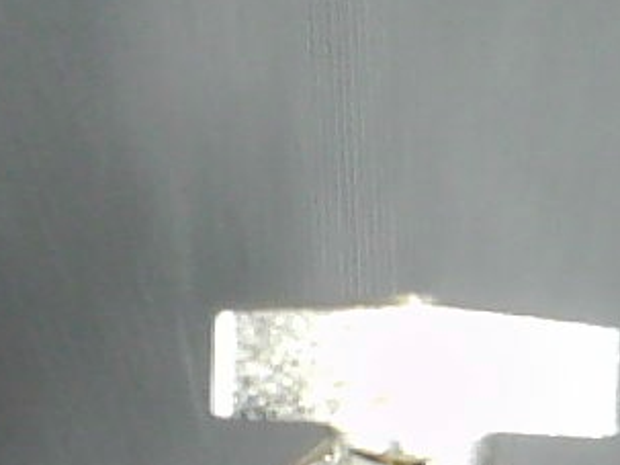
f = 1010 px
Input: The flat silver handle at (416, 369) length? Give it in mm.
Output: Roughly 49 mm.
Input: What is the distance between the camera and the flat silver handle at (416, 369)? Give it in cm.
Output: Roughly 11.5 cm.
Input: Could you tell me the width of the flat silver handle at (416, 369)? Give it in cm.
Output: Roughly 1.8 cm.
